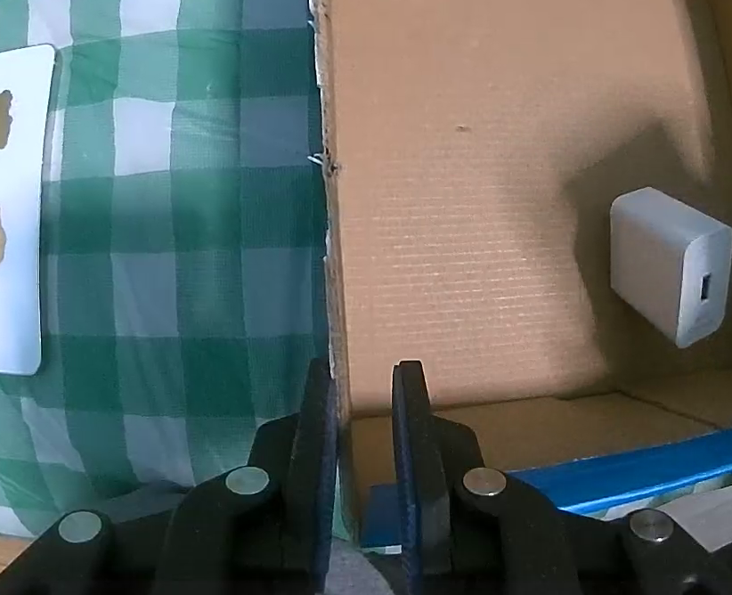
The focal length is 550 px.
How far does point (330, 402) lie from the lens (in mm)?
109

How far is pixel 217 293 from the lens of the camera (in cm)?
22.5

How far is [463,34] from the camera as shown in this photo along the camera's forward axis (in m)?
0.23

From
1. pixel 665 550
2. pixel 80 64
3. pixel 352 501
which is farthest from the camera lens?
pixel 80 64

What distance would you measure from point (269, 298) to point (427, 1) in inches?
6.01

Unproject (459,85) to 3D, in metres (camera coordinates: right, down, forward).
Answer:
(0.042, -0.093, 0.226)

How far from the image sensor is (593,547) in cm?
7.2

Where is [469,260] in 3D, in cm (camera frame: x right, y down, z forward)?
(4.4, -1.5, 22.9)

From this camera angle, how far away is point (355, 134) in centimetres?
22.4

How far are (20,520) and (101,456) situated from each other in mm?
73

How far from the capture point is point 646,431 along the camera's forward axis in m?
0.17

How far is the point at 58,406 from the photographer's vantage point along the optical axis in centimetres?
22.3

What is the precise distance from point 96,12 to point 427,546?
0.26 m

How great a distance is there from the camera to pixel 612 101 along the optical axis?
23.1 centimetres

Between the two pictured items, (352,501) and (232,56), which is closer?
(352,501)

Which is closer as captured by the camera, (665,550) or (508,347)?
(665,550)

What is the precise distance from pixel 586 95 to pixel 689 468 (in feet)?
0.58

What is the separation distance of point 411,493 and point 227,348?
15.8 centimetres

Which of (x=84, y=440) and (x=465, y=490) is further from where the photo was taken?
(x=84, y=440)

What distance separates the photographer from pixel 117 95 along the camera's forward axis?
21.9 centimetres

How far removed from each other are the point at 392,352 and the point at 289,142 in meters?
0.10

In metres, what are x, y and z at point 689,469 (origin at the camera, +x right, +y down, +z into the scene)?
(0.088, 0.050, 0.127)

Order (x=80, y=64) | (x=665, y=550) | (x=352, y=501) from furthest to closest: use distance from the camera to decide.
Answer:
(x=80, y=64) > (x=352, y=501) > (x=665, y=550)
